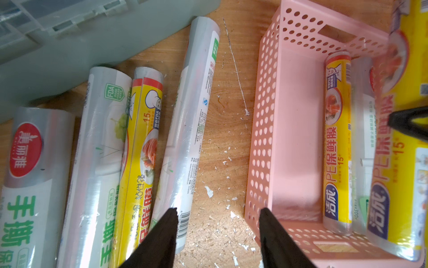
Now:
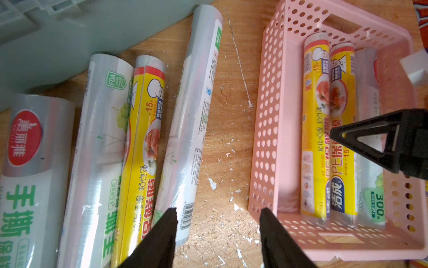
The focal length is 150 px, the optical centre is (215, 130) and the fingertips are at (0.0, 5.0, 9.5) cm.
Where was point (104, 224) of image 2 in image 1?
[102, 233]
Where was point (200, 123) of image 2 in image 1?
[197, 133]
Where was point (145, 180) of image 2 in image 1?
[142, 190]
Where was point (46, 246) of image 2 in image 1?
[45, 255]
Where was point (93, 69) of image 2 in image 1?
[92, 82]
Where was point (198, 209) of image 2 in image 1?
[195, 216]
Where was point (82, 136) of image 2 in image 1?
[81, 147]
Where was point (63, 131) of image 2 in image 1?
[63, 142]
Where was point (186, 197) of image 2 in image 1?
[182, 206]
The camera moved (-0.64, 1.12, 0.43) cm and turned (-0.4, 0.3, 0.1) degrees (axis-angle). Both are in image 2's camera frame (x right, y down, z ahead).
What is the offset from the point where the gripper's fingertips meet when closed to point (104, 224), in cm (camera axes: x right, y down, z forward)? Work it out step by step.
Same point in image 1: (102, 233)
Lens distortion: small
With the camera's turn undone = (102, 233) rotated by (0.4, -0.3, -0.1) degrees = (101, 232)
Parallax in y = 232 - 224 = 8 px, too small to triangulate
Depth ≈ 16.5 cm
Right of the camera ≈ -12.3 cm
Down from the camera ≈ 9.8 cm
Offset = (right, down, depth) - fingertips = (-12.3, 9.8, 16.5) - (0.0, 5.0, 9.5) = (-12.3, 4.8, 7.0) cm
Would the fingertips close on that exact spot? no
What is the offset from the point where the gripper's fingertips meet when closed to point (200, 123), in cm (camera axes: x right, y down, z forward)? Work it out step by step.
Same point in image 1: (197, 133)
Lens distortion: small
With the camera's turn undone = (197, 133) rotated by (0.4, -0.3, -0.1) degrees = (196, 132)
Parallax in y = 132 - 123 = 9 px, too small to triangulate
Depth ≈ 19.9 cm
Right of the camera = (x - centre x) · depth / focal length = (200 - 215) · 19.9 / 150 = -2.0 cm
Down from the camera = (y - centre y) · depth / focal length = (123 - 130) · 19.9 / 150 = -0.9 cm
Offset = (right, down, depth) - fingertips = (-2.0, -0.9, 19.9) - (0.0, 5.0, 9.5) = (-2.0, -5.9, 10.4) cm
Would the fingertips close on that exact spot? no
